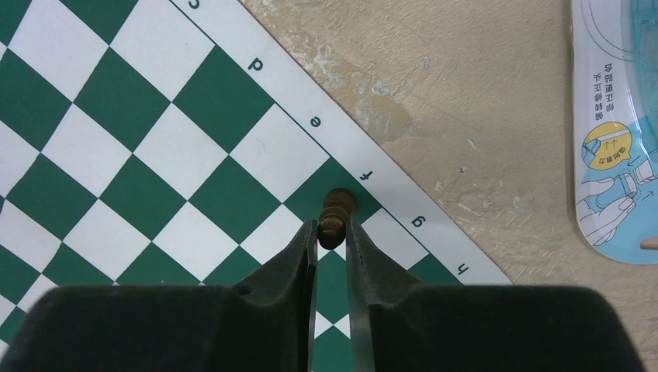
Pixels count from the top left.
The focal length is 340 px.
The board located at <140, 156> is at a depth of 18cm.
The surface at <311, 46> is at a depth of 15cm.
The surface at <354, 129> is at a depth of 16cm.
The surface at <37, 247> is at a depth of 20cm.
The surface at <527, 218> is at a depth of 17cm.
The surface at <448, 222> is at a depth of 17cm.
